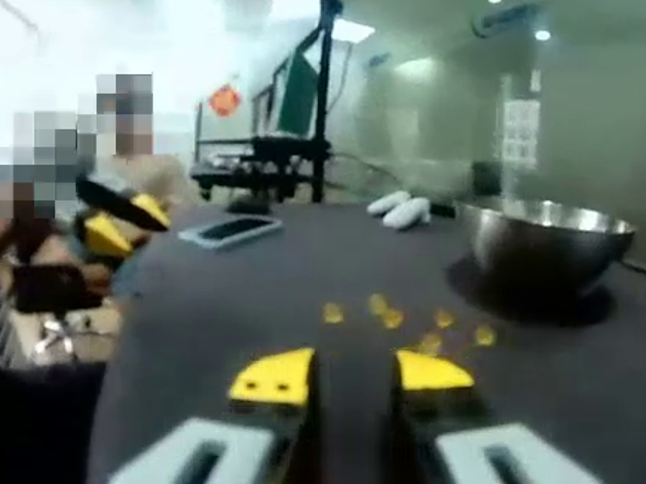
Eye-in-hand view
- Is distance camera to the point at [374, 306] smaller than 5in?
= no
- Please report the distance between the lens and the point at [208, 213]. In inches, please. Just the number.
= 23.6
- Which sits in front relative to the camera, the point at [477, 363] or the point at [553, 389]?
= point at [553, 389]
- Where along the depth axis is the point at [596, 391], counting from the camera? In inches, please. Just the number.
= 5.0
